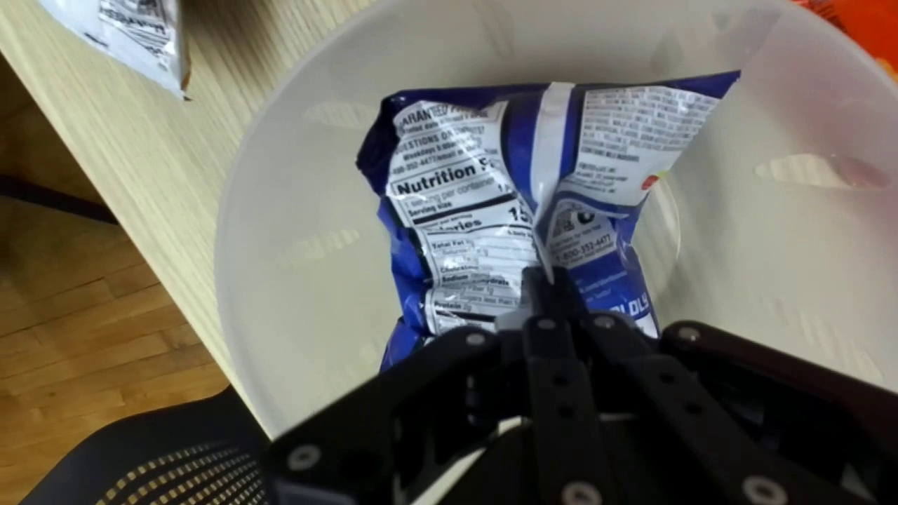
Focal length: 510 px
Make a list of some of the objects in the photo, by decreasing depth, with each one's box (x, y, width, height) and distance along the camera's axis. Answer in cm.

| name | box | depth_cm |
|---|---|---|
| black chair | [21, 387, 248, 118] | 57.0 |
| white plastic bowl | [215, 0, 683, 435] | 20.1 |

